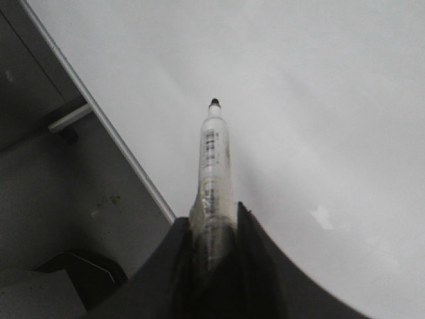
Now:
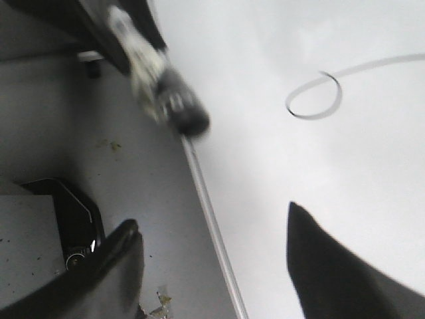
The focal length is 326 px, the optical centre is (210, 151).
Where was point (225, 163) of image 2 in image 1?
[177, 178]
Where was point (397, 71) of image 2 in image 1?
[274, 21]
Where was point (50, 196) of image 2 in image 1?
[63, 270]
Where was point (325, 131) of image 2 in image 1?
[241, 109]
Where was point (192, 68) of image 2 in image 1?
[118, 99]
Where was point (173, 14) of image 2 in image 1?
[85, 57]
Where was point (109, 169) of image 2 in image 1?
[117, 223]
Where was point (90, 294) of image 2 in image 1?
on the gripper
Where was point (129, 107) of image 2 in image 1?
[116, 157]
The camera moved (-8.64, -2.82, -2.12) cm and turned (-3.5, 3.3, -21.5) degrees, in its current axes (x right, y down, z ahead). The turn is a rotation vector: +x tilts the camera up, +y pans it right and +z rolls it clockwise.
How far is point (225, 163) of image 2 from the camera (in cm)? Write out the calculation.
In image 1: (177, 178)
Lens distortion: small
Corrected for the turn = (177, 178) rotated by (3.5, -3.3, 21.5) degrees = (154, 141)
Disparity in x = 154 - 225 = -71 px
Pixels from centre = 154 - 210 = -56 px
Depth = (focal length * move right - pixels from centre * move ahead) / disparity = (326 * (-8.64) - (-56) * (-2.12)) / (-71) = (-2816.64 - 118.72) / (-71) = -2935.36 / (-71) = 41.3 cm
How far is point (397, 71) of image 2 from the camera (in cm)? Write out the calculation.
In image 1: (274, 21)
Lens distortion: small
Corrected for the turn = (274, 21) rotated by (3.5, -3.3, 21.5) degrees = (304, 30)
Disparity in x = 304 - 397 = -93 px
Pixels from centre = 304 - 210 = 94 px
Depth = (focal length * move right - pixels from centre * move ahead) / disparity = (326 * (-8.64) - 94 * (-2.12)) / (-93) = (-2816.64 - (-199.28)) / (-93) = -2617.36 / (-93) = 28.1 cm
